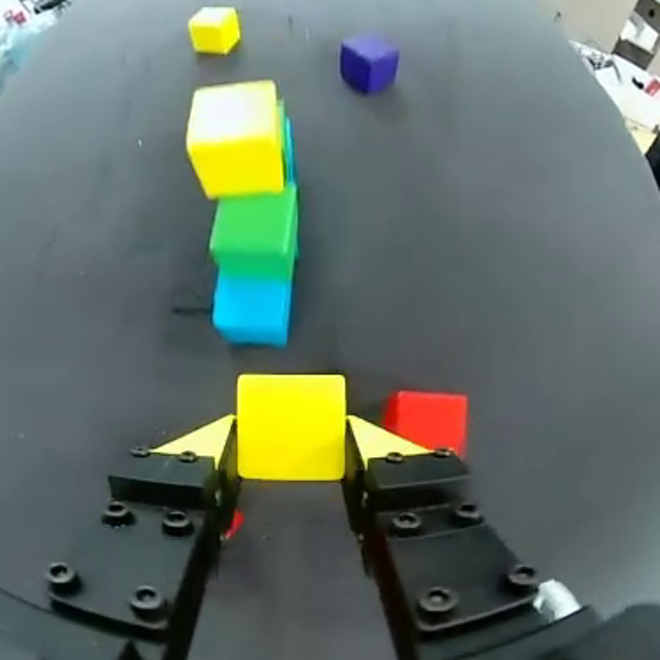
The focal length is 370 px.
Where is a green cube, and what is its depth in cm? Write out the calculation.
Position in the image: (256, 227)
Edge pixels: (212, 233), (296, 233)
Size in pixels = 296 - 212 = 84 px
Physical size: about 3.2 cm
Distance from the camera = focal length * physical size / size in pixels = 370 * 3.2 / 84 = 14.1 cm
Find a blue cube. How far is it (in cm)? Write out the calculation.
Position in the image: (250, 307)
Edge pixels: (213, 307), (288, 314)
Size in pixels = sqrt((288 - 213)^2 + (314 - 307)^2) = 75 px
Physical size: about 3.3 cm
Distance from the camera = focal length * physical size / size in pixels = 370 * 3.3 / 75 = 16.3 cm
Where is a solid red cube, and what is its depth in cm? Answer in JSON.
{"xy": [432, 421], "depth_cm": 13.9}
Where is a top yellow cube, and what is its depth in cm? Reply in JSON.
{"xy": [215, 30], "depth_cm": 24.9}
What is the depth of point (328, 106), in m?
0.239
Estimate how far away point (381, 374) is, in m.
0.174
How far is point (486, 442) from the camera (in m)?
0.156
